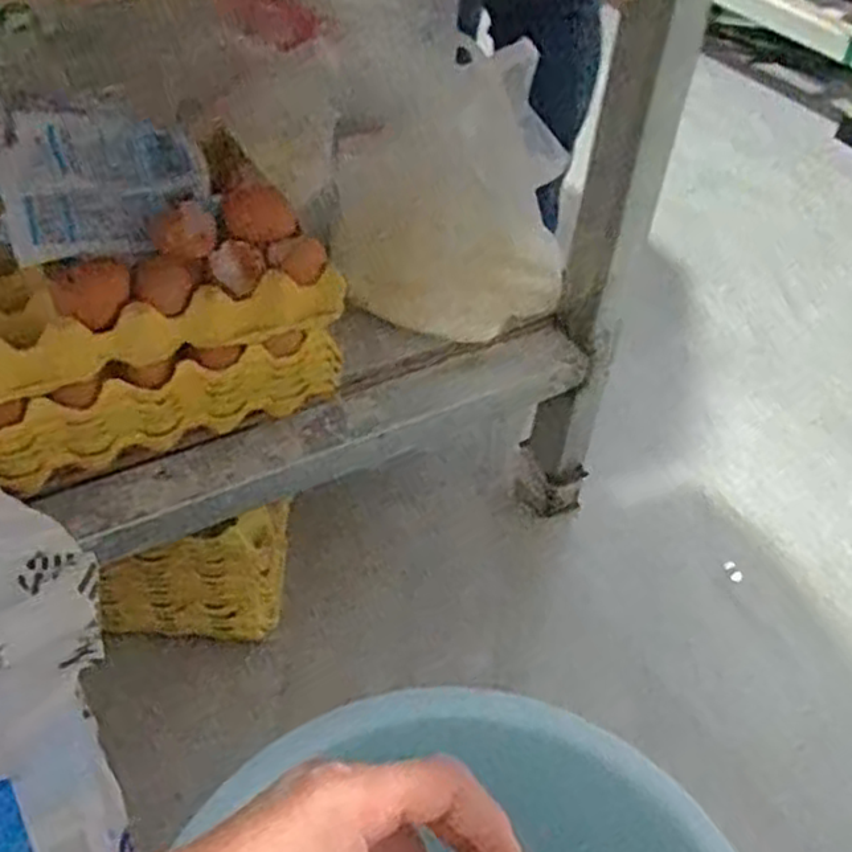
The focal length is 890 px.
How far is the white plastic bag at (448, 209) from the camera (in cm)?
77.9
